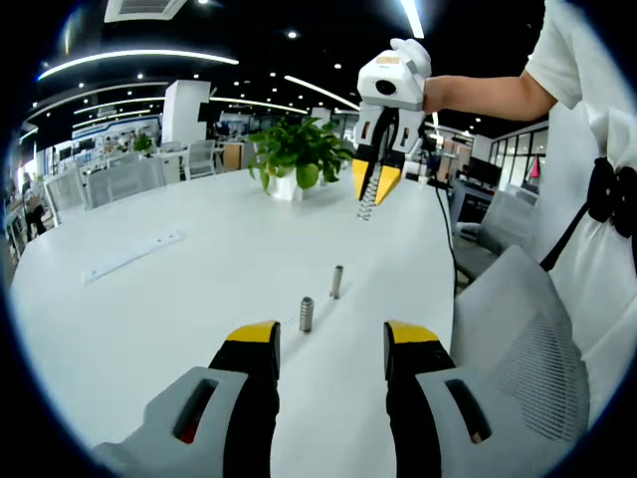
As far as I can tell, the point at (340, 219) is 0.637 meters from the camera.
From the camera's viewpoint, the farther of the point at (236, 338) and the point at (246, 210) is the point at (246, 210).
Measured from the camera, the point at (480, 155) is 4.912 meters away.
In camera coordinates, the point at (155, 269) has a depth of 0.303 meters.
